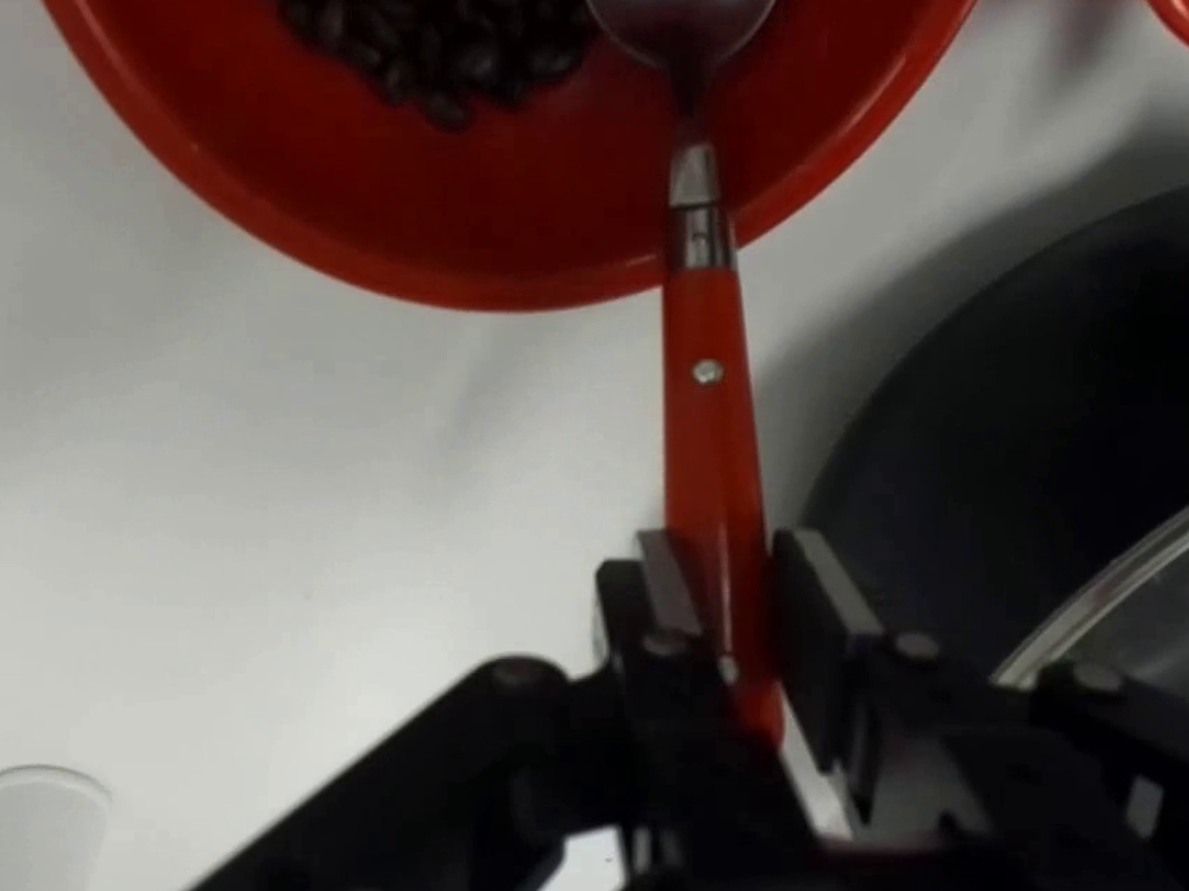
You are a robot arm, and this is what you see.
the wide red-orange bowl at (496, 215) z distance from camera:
210 mm.
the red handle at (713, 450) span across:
16 mm.
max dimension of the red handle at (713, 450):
67 mm.
